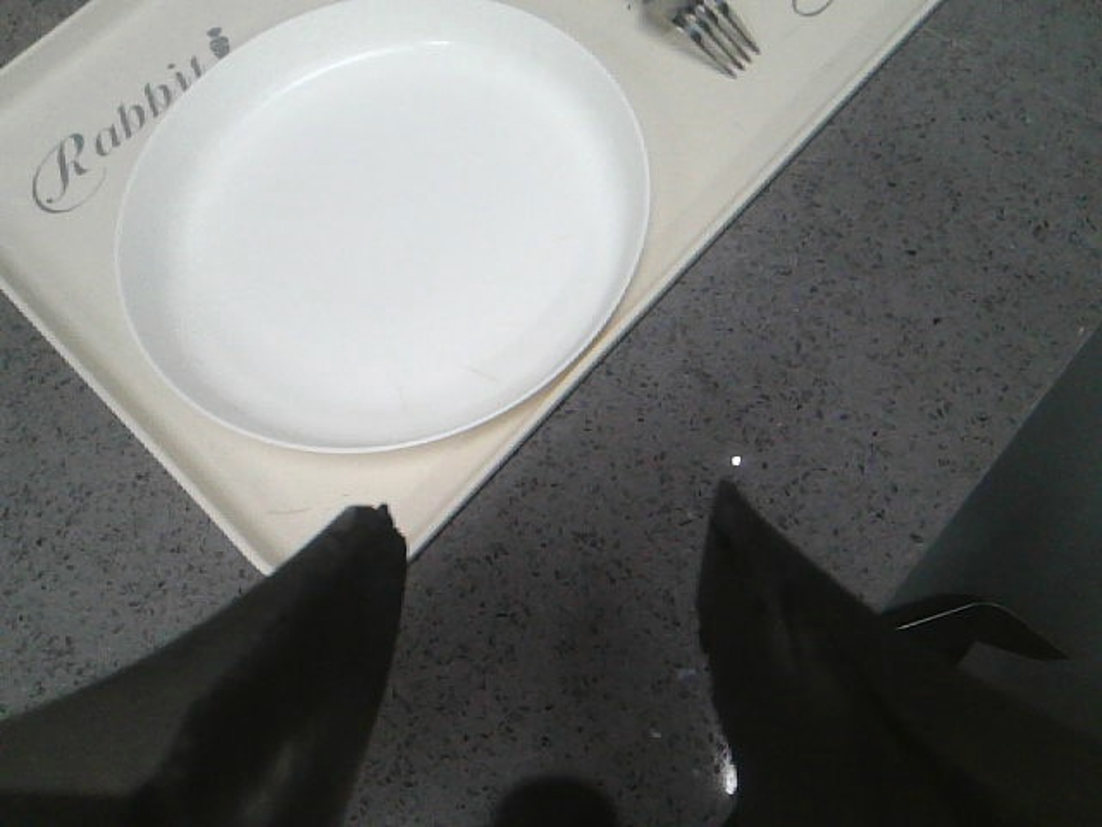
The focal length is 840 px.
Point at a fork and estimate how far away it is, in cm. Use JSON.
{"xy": [729, 55], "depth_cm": 32.1}
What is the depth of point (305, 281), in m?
0.299
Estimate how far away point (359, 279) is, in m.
0.298
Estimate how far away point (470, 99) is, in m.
0.324
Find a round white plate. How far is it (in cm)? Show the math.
Position in the image: (384, 219)
Edge pixels: (119, 225), (644, 225)
Apparent size = 644 - 119 = 525 px
True size ~ 18.1 cm
Depth = focal length * true size / apparent size = 840 * 18.1 / 525 = 29.0 cm
